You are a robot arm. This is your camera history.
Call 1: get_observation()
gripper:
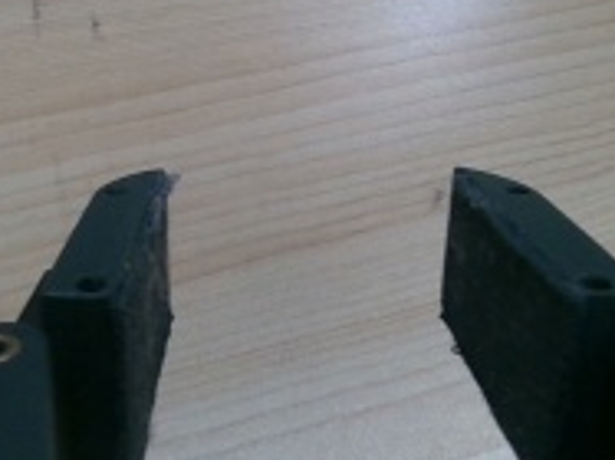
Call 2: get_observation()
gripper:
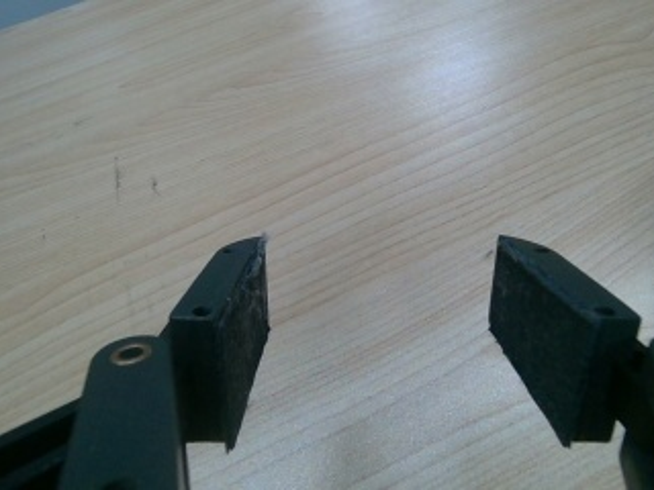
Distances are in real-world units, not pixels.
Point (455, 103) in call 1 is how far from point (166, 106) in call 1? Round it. 10 cm
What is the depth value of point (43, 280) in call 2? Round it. 22 cm
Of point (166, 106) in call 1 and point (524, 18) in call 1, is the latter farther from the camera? yes
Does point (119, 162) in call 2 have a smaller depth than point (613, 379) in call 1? no
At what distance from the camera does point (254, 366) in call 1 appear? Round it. 18 cm
